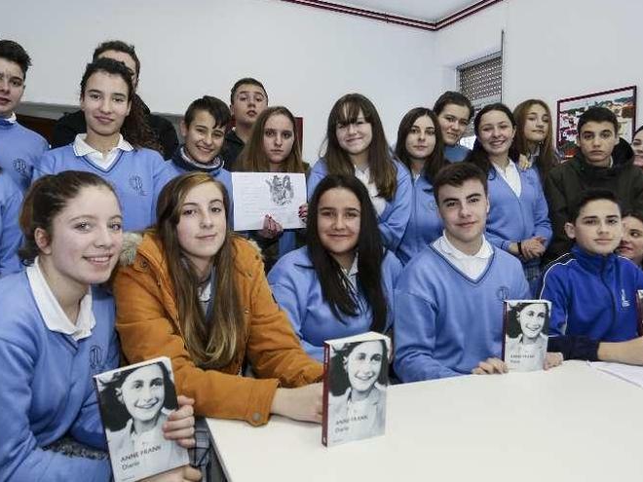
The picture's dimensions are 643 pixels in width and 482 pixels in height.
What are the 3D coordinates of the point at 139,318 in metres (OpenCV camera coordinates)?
(-0.53, 0.23, 1.59)

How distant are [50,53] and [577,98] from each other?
16.9 ft

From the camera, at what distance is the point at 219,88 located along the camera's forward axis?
6.00 meters

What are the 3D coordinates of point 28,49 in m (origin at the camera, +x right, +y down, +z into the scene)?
(-2.75, -1.80, 5.14)

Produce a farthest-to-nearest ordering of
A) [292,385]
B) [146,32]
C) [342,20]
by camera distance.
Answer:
[342,20] → [146,32] → [292,385]

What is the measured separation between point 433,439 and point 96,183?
109 cm

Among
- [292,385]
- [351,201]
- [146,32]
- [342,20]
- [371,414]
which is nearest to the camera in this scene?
[371,414]

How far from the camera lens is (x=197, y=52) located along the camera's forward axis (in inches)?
230

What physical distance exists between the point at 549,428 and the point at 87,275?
4.06 feet

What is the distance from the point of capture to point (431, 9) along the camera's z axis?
6796mm

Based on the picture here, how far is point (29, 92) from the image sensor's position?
17.0 feet

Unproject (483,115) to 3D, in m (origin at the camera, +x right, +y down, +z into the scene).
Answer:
(0.94, -0.73, 3.09)

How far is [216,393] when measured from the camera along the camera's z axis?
4.59ft

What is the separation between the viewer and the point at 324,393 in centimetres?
120

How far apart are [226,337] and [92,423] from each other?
441 mm

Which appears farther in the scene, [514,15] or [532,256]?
[514,15]

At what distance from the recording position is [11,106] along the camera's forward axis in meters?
2.62

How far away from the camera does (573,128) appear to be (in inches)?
209

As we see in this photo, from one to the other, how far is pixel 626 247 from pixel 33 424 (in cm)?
268

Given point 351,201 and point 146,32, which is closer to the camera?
point 351,201

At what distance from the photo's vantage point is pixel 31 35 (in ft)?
16.9

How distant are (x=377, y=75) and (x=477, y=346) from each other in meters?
5.56

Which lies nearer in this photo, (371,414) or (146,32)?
(371,414)
